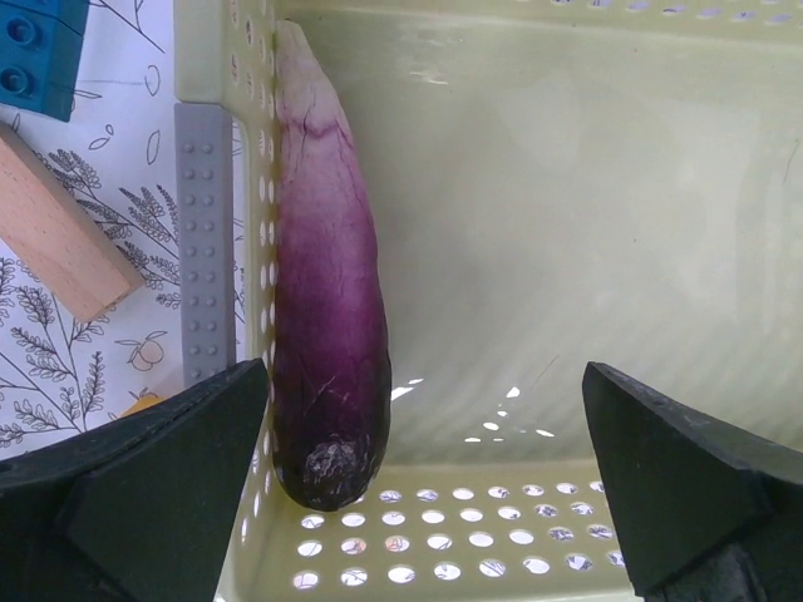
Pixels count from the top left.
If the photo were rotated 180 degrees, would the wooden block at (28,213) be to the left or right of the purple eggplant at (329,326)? Right
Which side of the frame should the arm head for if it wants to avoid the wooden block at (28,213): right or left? Right
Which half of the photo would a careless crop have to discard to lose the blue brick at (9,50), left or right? Left
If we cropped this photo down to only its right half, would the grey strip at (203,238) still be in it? No
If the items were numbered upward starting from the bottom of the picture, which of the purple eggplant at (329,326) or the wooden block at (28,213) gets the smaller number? The purple eggplant
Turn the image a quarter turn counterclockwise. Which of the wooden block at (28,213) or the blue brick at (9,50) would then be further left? The blue brick
